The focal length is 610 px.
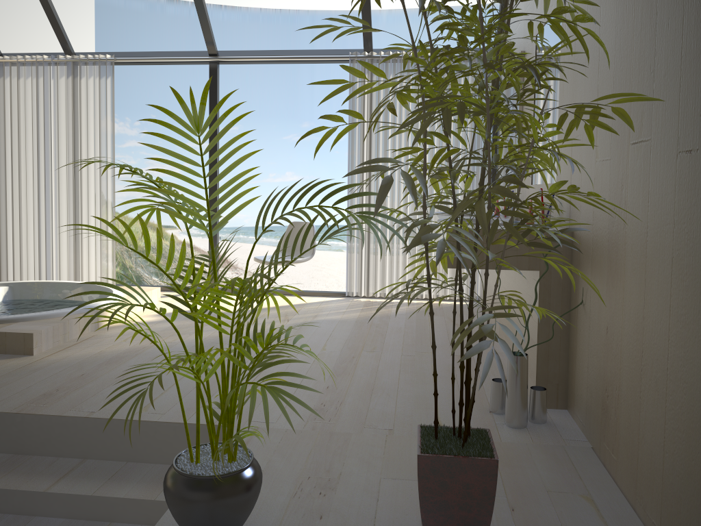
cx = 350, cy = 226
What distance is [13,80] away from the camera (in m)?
5.46

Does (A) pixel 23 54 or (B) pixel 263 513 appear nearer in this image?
(B) pixel 263 513

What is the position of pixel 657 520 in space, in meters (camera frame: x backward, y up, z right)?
(-1.62, -0.79, 0.82)

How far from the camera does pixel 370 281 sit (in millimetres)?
5203

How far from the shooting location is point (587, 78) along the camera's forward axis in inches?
94.8

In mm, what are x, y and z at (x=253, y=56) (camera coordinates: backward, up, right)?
(-5189, 1456, -829)

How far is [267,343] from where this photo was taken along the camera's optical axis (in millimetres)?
1493

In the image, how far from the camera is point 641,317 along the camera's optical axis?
1.77 metres

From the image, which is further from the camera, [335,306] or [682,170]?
[335,306]

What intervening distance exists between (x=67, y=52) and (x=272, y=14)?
1060cm

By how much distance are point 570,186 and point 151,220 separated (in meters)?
14.5

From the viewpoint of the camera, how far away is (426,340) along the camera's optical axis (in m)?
3.81

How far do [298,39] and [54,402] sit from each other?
1394 cm

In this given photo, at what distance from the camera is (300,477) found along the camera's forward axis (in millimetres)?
1962

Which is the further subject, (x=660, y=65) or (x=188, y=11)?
(x=188, y=11)

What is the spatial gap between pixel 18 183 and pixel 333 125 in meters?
10.6

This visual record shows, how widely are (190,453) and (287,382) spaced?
34 centimetres

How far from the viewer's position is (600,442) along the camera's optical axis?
2131mm

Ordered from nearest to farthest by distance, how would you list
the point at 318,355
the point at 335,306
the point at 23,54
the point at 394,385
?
the point at 394,385, the point at 318,355, the point at 335,306, the point at 23,54

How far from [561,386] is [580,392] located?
20 cm

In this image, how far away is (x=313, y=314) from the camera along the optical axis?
4.56m

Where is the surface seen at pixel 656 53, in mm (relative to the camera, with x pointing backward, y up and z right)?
(-1702, 485, 858)

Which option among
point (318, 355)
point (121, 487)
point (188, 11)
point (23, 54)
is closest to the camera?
point (121, 487)
